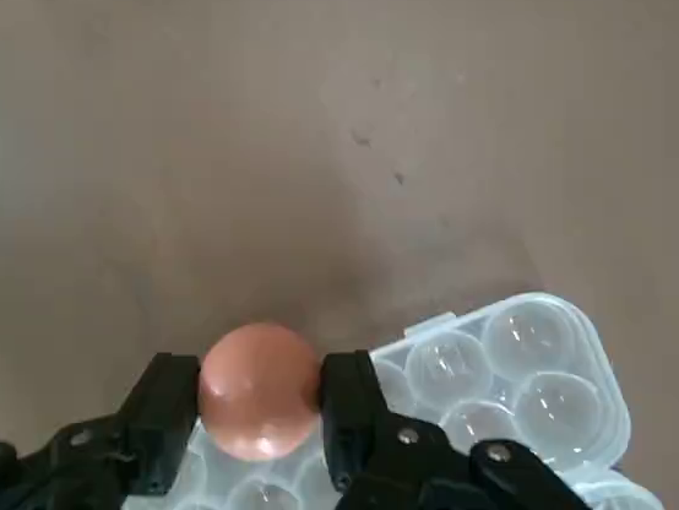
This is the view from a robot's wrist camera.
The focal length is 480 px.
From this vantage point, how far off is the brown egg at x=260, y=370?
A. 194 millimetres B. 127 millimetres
B. 127 millimetres
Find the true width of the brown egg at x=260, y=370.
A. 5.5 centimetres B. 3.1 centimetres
B. 3.1 centimetres
